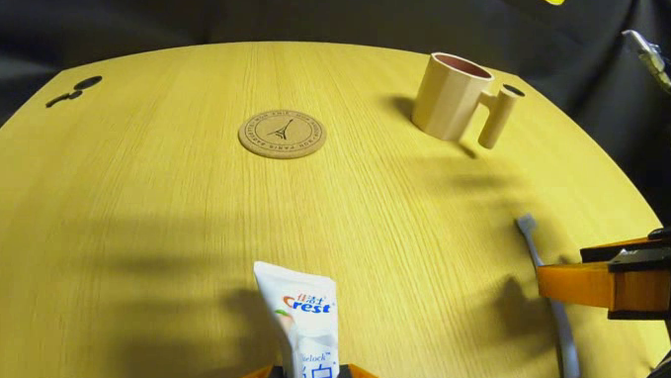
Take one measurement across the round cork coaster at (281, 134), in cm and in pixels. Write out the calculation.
Actual span ≈ 9.0 cm
Opposite edges: (238, 134), (325, 134)
Span in pixels = 325 − 238 = 87 px
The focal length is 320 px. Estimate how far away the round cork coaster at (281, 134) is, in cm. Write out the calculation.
Distance = focal length × actual span / span in pixels = 320 × 9.0 / 87 = 33.1 cm
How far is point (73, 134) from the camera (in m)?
0.294
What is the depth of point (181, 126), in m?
0.311
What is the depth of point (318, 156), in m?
0.298
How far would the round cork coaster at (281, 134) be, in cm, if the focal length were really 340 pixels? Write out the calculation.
Distance = focal length × actual span / span in pixels = 340 × 9.0 / 87 = 35.2 cm
